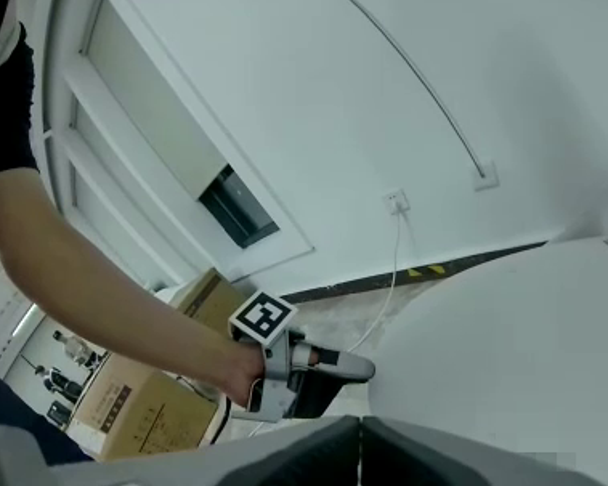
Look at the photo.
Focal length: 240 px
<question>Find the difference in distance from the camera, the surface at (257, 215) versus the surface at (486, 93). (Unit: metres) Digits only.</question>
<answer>1.46</answer>
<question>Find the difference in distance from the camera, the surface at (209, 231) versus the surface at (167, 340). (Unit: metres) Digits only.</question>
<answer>1.68</answer>
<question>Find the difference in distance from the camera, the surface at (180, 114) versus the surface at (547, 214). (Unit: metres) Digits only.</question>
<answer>0.83</answer>
